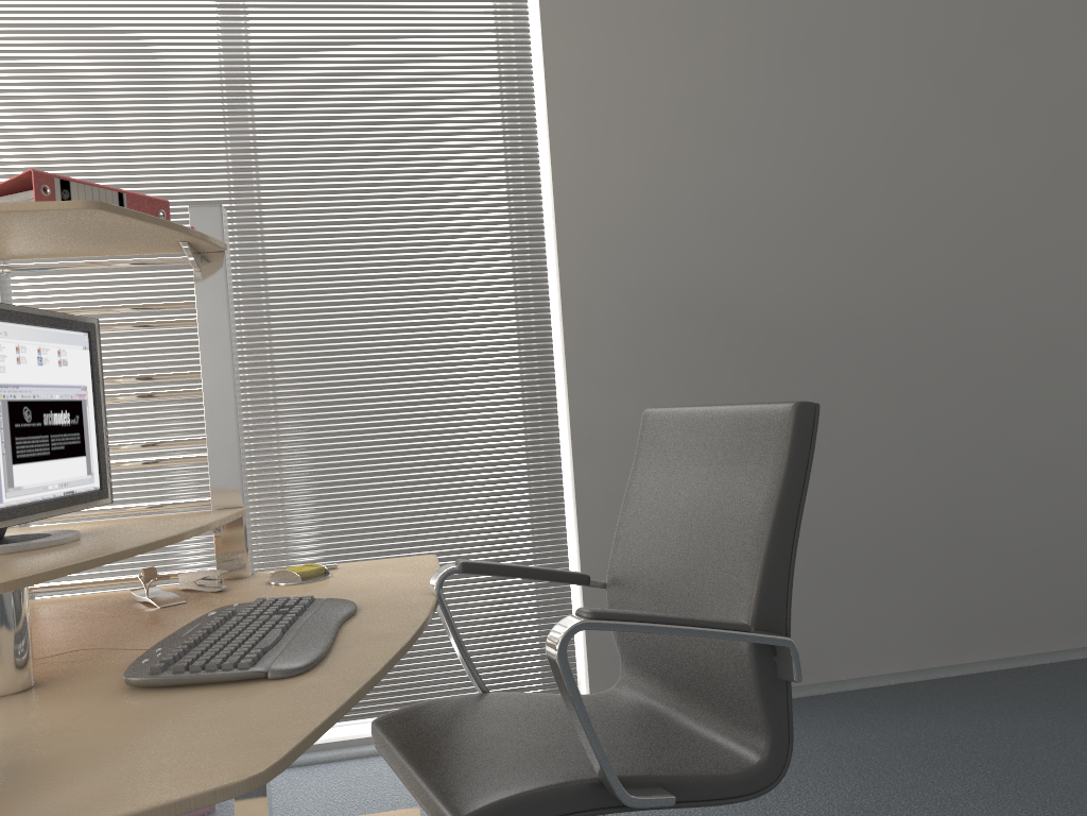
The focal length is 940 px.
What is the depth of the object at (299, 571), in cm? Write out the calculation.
Endpoints: (270, 577), (336, 568)
Physical span ≈ 14.9 cm
Span in the image = √((336 − 270)² + (577 − 568)²) = 67 px
Distance from the camera = focal length × physical span / span in the image = 940 × 14.9 / 67 = 209.0 cm
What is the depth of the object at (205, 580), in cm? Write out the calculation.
Endpoints: (179, 583), (223, 579)
Physical span ≈ 9.4 cm
Span in the image = √((223 − 179)² + (583 − 579)²) = 44 px
Distance from the camera = focal length × physical span / span in the image = 940 × 9.4 / 44 = 200.8 cm
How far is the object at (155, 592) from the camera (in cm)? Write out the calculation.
Endpoints: (141, 568), (174, 605)
Physical span ≈ 10.0 cm
Span in the image = √((174 − 141)² + (605 − 568)²) = 50 px
Distance from the camera = focal length × physical span / span in the image = 940 × 10.0 / 50 = 188.0 cm
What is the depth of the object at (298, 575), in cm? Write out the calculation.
Endpoints: (269, 577), (337, 566)
Physical span ≈ 14.8 cm
Span in the image = √((337 − 269)² + (577 − 566)²) = 69 px
Distance from the camera = focal length × physical span / span in the image = 940 × 14.8 / 69 = 201.6 cm
